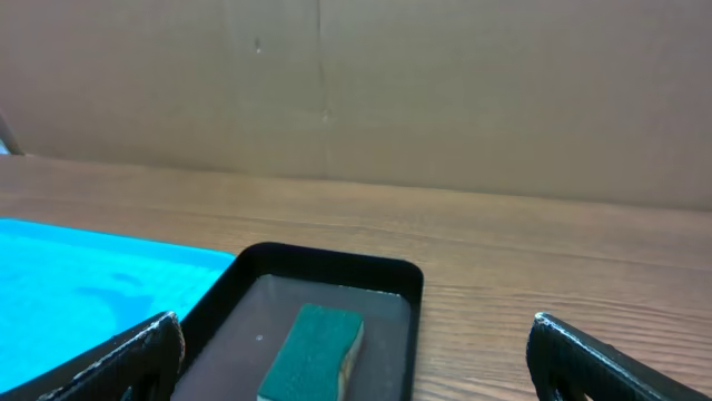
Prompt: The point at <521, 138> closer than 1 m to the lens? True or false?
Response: True.

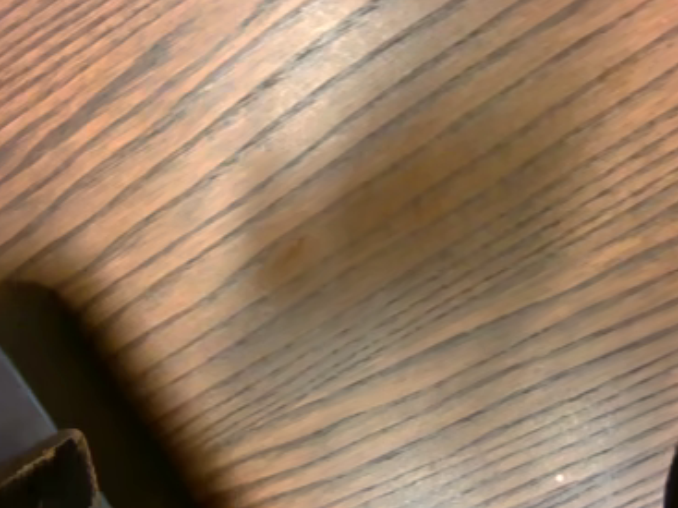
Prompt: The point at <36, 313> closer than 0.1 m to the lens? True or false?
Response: False.

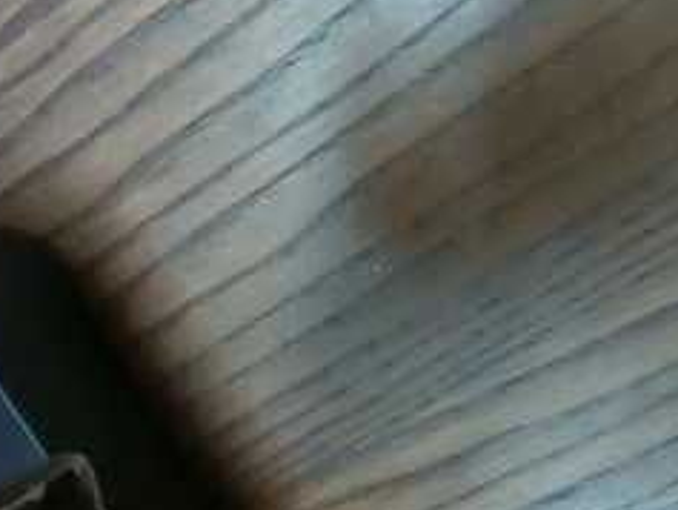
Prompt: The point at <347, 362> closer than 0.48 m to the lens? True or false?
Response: True.

